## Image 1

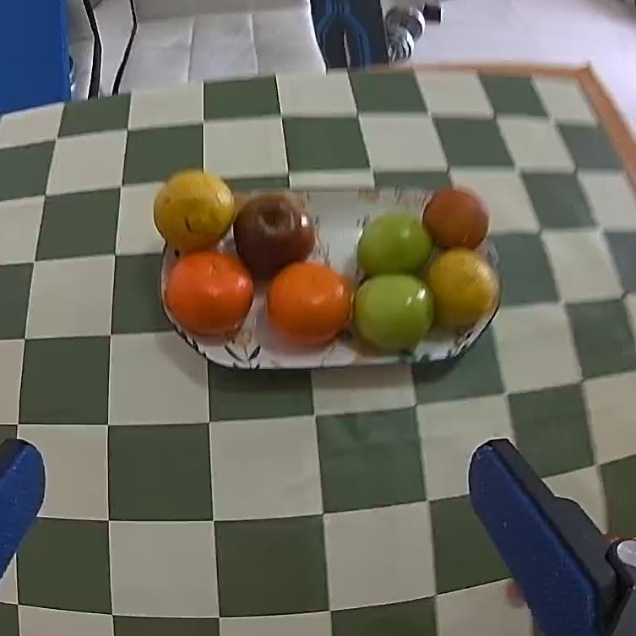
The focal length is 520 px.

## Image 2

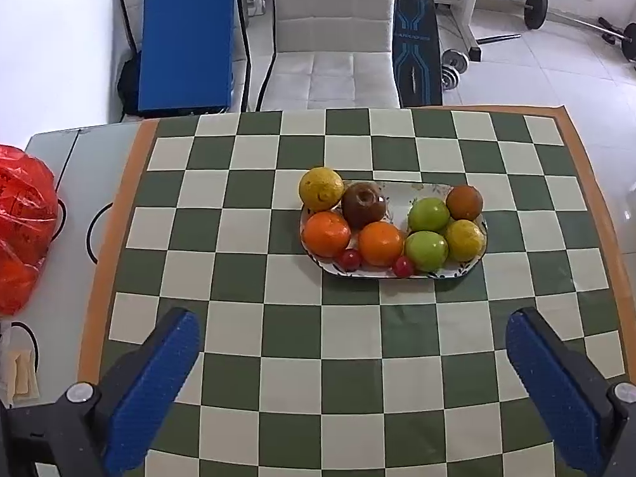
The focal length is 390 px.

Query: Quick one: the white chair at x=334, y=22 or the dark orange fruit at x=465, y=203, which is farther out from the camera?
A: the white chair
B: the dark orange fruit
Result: A
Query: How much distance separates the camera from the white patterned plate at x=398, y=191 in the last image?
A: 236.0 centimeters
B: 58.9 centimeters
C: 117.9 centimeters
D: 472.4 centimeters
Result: B
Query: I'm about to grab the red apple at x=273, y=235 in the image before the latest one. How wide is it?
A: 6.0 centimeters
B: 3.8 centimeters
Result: A
